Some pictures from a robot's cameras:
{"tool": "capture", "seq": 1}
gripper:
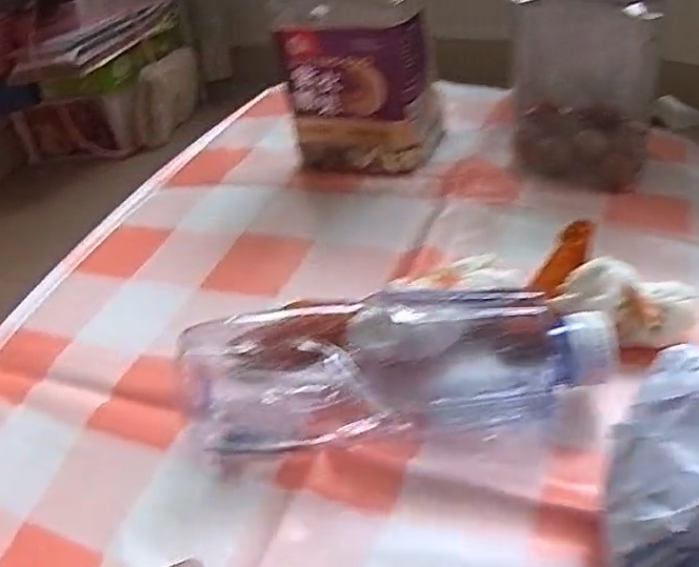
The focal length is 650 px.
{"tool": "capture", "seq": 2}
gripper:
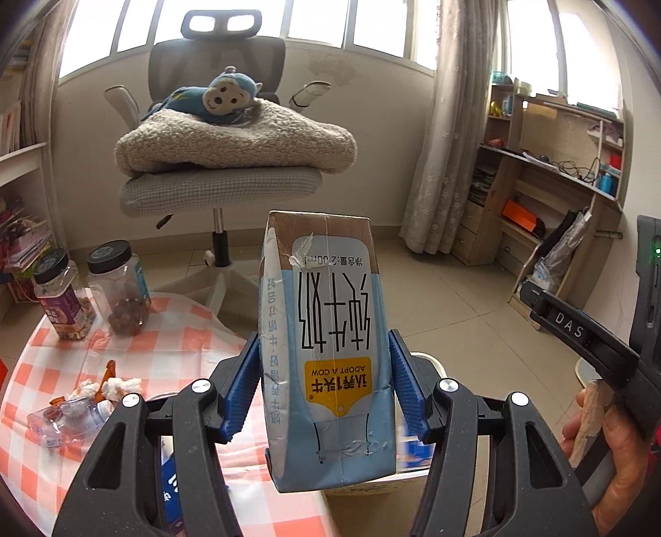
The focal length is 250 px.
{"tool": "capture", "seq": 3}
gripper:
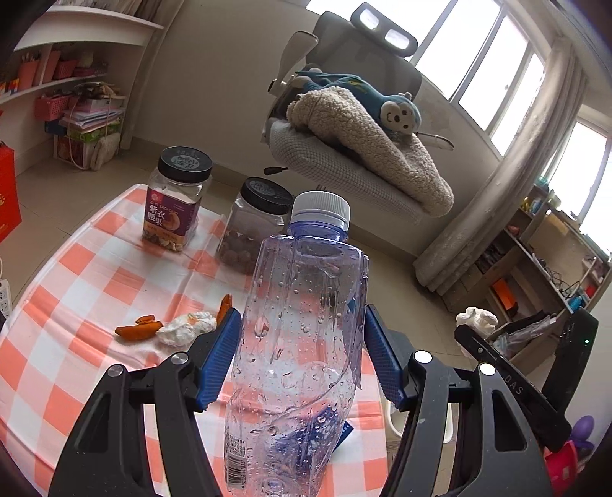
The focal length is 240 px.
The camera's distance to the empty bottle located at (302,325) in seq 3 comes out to 9.5 centimetres.
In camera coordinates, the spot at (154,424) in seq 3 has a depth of 18.0 centimetres.
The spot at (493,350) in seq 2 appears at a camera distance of 78.3 centimetres.
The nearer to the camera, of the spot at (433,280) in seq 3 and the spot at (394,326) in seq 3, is the spot at (394,326) in seq 3.
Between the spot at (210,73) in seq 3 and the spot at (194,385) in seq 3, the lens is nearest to the spot at (194,385) in seq 3.
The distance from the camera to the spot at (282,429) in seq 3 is 7.9 centimetres.
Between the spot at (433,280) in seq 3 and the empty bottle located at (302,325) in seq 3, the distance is 154.2 centimetres.
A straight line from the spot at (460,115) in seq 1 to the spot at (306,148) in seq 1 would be 13.5 centimetres long.
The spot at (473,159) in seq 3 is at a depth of 113.8 centimetres.
